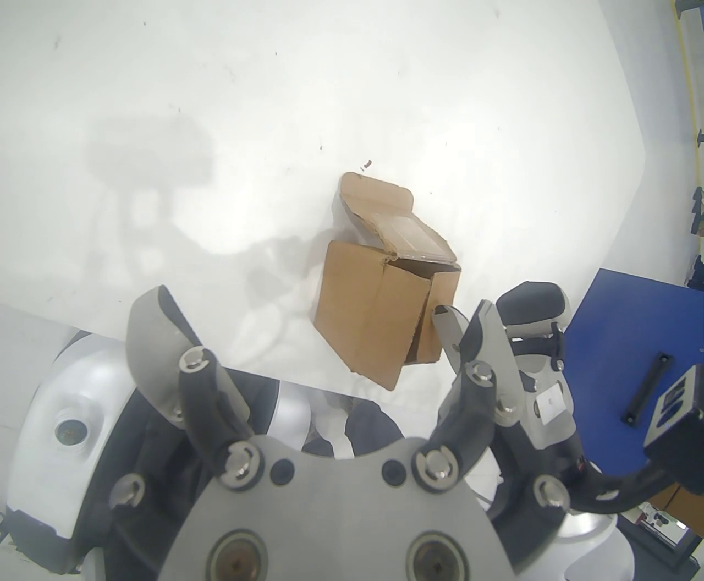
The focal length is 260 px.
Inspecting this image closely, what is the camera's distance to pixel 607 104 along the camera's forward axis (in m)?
0.350

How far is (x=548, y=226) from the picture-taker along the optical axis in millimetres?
366

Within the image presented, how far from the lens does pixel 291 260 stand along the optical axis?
8.74 inches

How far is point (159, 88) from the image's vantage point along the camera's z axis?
0.153 meters

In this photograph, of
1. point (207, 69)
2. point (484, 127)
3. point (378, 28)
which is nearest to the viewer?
point (207, 69)

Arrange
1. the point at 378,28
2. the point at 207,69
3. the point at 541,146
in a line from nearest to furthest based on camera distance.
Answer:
the point at 207,69 → the point at 378,28 → the point at 541,146

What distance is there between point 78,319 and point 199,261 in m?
0.089

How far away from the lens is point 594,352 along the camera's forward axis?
0.467 meters

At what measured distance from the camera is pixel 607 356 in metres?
0.454

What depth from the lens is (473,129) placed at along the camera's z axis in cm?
26.0

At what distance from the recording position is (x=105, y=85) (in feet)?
0.463

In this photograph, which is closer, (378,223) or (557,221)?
(378,223)

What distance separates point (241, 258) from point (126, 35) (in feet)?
0.494

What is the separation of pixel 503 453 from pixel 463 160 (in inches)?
10.75

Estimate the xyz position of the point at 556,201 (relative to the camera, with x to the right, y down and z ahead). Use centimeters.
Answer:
(30.3, -12.5, 35.7)

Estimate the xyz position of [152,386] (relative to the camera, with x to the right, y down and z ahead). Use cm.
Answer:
(-5.9, 3.0, 8.0)

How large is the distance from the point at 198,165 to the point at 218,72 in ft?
0.198

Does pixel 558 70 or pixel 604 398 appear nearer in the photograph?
pixel 558 70

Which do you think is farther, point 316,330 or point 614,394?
point 614,394

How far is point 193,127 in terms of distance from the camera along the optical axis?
167 mm

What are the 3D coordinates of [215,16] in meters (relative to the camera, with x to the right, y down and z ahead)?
(-0.080, -0.172, 0.152)

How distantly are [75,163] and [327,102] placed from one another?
0.562 feet

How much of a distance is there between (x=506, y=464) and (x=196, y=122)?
236 millimetres
